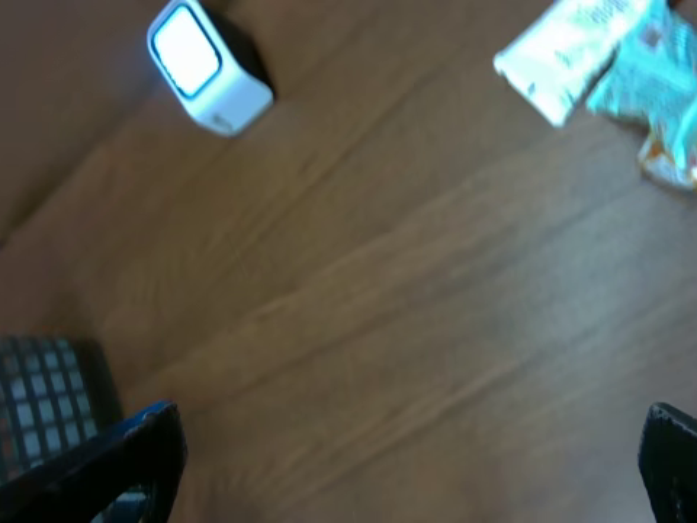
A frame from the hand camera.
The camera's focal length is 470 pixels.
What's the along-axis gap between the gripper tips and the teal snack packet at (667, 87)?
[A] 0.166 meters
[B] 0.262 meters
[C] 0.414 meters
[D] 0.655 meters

B

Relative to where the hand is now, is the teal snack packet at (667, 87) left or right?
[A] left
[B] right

B

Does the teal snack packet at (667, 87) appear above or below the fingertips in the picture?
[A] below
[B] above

B

